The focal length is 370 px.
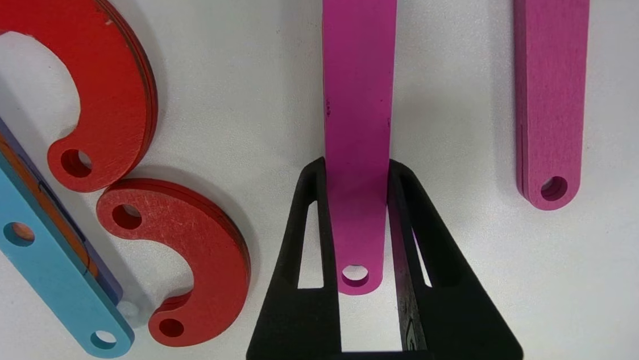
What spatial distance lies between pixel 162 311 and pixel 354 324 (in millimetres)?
77

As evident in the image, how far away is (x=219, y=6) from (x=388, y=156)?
0.066 meters

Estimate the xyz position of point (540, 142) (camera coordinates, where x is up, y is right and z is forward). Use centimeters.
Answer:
(1.2, 7.1, 11.4)

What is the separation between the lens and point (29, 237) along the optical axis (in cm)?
12.9

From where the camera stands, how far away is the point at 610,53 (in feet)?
0.365

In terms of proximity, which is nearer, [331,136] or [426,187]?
[331,136]

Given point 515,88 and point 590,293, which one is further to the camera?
point 590,293

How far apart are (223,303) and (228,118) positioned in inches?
2.77

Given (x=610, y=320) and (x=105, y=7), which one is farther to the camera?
(x=610, y=320)

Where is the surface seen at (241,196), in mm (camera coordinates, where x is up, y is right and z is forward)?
(-6, -27, 132)

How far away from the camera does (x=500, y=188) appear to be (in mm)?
129

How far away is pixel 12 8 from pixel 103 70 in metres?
0.026

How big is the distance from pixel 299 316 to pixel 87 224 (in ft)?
0.342

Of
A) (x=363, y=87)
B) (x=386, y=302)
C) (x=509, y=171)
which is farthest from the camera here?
(x=386, y=302)

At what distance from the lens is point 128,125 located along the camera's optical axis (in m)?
0.114

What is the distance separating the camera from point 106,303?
137 mm

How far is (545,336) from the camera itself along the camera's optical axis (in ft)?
0.507

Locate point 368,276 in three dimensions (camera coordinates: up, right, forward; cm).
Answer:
(-3.4, 1.7, 12.7)

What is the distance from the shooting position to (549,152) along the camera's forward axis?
0.379ft

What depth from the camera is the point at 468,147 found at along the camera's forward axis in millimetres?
124

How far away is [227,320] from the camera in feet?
0.471

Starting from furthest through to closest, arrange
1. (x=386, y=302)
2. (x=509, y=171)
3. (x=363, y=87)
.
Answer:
(x=386, y=302) → (x=509, y=171) → (x=363, y=87)

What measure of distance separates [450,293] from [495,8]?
0.277 feet
